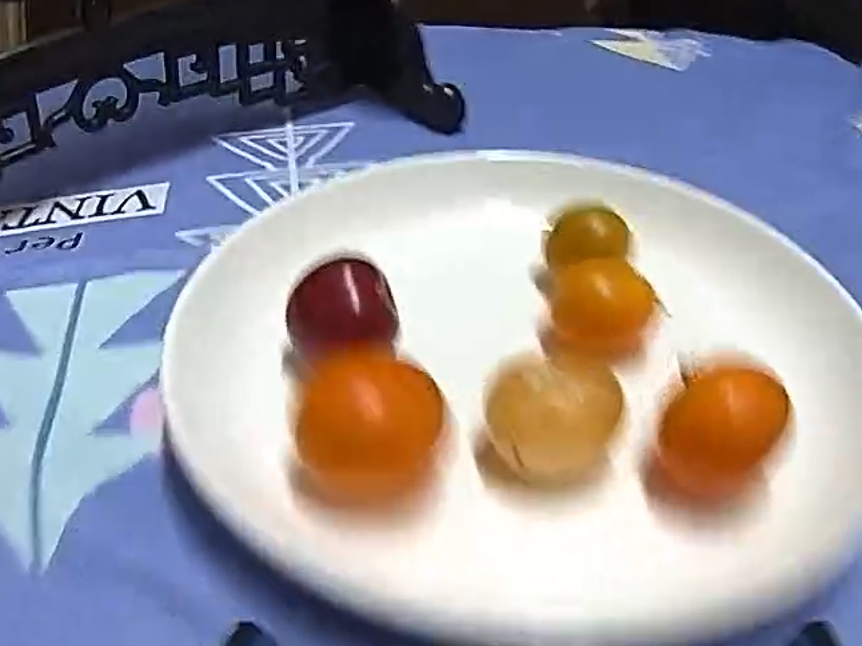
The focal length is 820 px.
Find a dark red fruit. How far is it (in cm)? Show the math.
Position in the image: (342, 304)
Endpoints: (285, 312), (393, 298)
Span in the image = √((393 - 285)² + (312 - 298)²) = 109 px
Physical span ≈ 3.8 cm
Depth = focal length · physical span / span in the image = 820 · 3.8 / 109 = 28.6 cm
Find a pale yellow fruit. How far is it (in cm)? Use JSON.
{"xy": [551, 414], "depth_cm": 24.3}
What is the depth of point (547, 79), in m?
0.552
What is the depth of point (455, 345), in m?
0.313
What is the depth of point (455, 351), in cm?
31.1
